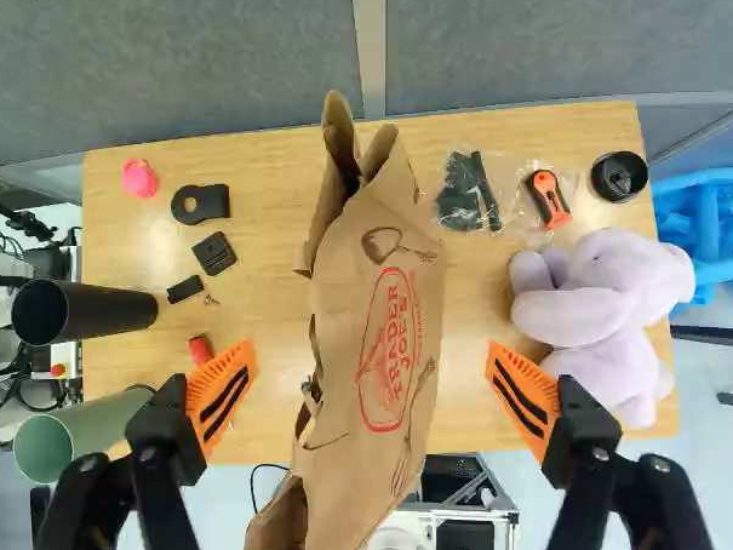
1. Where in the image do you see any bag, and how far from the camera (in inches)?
(378, 311), 11.9 in
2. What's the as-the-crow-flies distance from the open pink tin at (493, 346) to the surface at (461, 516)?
There isn't an open pink tin in this view.
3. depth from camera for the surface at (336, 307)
I'd estimate 8.7 in.
